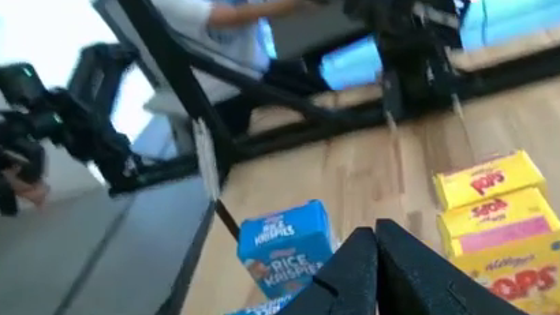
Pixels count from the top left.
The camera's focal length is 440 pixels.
sensor-to-pixel <305, 79> distance ... 1057 millimeters
range delta pixel <59, 75> minus pixel <33, 186> ... 2361 millimeters
lens-to-pixel <114, 237> distance ... 2580 millimeters
closer: pixel <317, 205> or pixel <384, 259> ... pixel <384, 259>
estimated depth of pixel <52, 141> ... 834 millimeters
dist pixel <114, 237> to pixel <59, 75> ... 1232 millimeters
